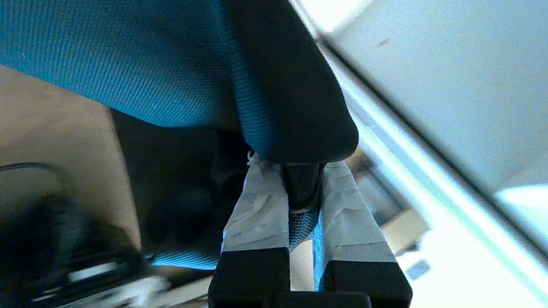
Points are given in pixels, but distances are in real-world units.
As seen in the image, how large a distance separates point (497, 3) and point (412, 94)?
19.9 centimetres

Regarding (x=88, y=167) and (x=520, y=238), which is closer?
(x=520, y=238)

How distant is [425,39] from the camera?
1.989 ft

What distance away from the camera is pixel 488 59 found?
546 millimetres

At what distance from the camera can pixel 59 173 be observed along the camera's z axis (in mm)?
638

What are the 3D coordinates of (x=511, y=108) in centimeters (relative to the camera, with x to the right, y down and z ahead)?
(39.1, -7.6, 51.9)

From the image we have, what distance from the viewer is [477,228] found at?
20.40 inches

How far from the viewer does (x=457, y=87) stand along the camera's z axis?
1.861 feet

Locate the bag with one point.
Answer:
(151, 64)

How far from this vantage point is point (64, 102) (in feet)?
1.747

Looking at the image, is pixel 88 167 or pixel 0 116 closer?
pixel 0 116

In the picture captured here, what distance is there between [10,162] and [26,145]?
44 mm

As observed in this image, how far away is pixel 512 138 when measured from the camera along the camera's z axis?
0.516 meters

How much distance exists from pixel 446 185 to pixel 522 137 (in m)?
0.137

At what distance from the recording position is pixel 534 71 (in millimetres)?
507

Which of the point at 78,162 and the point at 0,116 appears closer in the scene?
the point at 0,116

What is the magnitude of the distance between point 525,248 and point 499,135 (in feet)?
0.594

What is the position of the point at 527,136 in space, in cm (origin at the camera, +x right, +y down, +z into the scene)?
(41.1, -2.8, 51.1)
